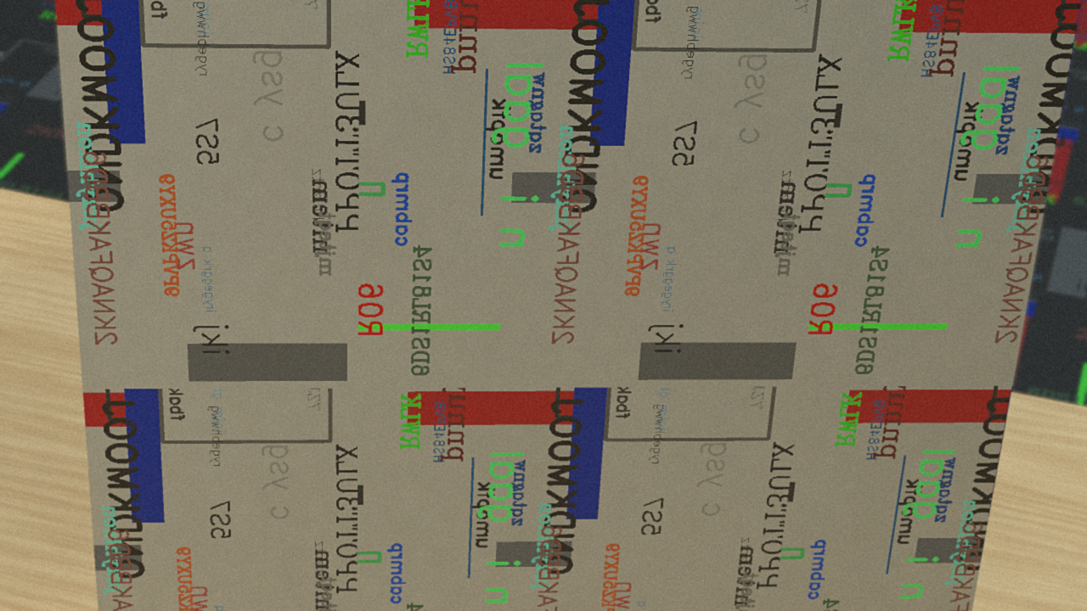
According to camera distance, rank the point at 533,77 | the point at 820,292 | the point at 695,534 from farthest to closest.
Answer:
the point at 695,534
the point at 820,292
the point at 533,77

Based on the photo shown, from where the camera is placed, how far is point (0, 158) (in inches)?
78.78

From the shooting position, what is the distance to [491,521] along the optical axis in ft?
1.510

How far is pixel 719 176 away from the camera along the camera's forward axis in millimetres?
423

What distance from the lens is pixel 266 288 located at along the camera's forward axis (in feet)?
1.407

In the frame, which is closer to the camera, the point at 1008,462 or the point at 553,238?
the point at 553,238

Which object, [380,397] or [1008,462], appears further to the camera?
[1008,462]

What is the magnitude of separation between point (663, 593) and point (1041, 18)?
133mm

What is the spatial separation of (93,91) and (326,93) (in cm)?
3.8

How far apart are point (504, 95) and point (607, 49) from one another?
0.061ft

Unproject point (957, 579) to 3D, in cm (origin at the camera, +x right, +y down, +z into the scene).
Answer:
(7.9, 5.2, 47.6)

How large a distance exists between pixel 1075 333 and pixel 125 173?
1.515 m

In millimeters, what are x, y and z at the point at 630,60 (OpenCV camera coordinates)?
(14, -40, 409)

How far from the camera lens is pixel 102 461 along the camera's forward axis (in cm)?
44.7

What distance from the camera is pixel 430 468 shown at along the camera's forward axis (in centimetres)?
45.3

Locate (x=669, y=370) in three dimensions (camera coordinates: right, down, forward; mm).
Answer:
(22, 12, 444)

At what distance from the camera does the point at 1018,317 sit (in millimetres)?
443

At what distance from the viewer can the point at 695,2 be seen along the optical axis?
1.326 feet

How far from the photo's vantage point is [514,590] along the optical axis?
0.470 meters

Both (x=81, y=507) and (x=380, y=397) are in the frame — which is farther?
(x=81, y=507)

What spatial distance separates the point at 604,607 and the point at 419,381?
0.064m

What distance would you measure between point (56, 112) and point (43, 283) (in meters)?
1.422

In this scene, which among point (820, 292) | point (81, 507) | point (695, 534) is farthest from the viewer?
point (81, 507)
